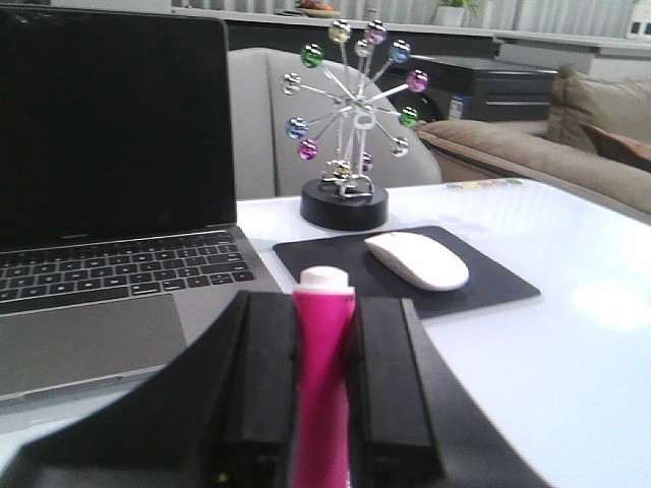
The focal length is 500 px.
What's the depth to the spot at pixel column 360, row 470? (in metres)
Approx. 0.079 metres.

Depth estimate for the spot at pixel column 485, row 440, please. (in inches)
Approx. 2.8 inches.

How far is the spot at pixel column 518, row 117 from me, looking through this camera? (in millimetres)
Approx. 1794 millimetres.

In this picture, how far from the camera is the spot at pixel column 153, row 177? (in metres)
Approx. 0.480 metres.

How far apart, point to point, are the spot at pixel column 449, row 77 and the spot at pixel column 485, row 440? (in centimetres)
Approx. 182.9 centimetres.

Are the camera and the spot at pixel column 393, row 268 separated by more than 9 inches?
Yes.

